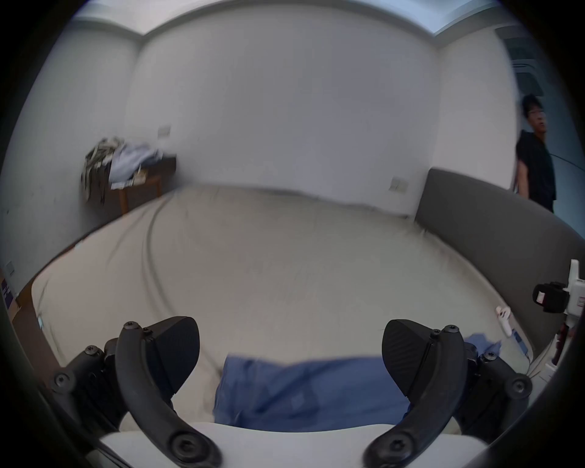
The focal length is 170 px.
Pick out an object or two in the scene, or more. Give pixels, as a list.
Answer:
- shirt (299, 389)
- person (535, 163)

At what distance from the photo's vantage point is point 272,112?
1.104m

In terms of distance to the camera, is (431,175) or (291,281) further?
(431,175)

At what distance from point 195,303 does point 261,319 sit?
0.506ft

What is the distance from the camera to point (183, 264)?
436 mm

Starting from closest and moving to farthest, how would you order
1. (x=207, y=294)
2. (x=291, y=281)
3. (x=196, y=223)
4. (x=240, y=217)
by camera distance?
(x=207, y=294) → (x=291, y=281) → (x=196, y=223) → (x=240, y=217)

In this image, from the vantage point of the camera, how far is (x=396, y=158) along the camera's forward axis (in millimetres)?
1169

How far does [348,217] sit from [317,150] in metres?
0.580

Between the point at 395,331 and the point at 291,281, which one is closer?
the point at 395,331

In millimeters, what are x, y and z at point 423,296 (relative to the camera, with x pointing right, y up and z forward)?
(436, -205, 447)

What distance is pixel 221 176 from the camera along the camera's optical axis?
4.411ft

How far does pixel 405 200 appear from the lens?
1.308m

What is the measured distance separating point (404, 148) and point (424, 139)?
0.239m

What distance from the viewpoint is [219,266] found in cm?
46.0

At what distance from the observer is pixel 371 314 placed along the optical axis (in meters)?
0.377

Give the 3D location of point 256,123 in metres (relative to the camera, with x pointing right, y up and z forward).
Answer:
(-0.278, 0.858, 1.145)

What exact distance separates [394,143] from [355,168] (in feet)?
1.341

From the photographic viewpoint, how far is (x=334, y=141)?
46.15 inches
